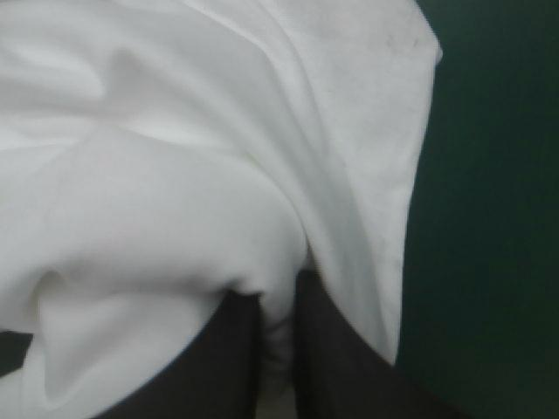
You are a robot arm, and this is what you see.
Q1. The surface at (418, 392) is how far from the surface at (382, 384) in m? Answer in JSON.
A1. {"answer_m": 0.005}

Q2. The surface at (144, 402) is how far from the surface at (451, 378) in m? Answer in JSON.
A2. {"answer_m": 0.169}

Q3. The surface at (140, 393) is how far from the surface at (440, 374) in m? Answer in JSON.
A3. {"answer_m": 0.164}

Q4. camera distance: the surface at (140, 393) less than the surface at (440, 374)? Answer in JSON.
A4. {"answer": true}

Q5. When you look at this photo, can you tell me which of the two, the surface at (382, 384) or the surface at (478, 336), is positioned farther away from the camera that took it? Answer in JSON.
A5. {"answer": "surface at (478, 336)"}

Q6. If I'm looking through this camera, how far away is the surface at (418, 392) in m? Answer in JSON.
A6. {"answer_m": 0.065}

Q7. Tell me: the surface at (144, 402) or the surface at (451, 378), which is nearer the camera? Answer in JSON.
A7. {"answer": "surface at (144, 402)"}

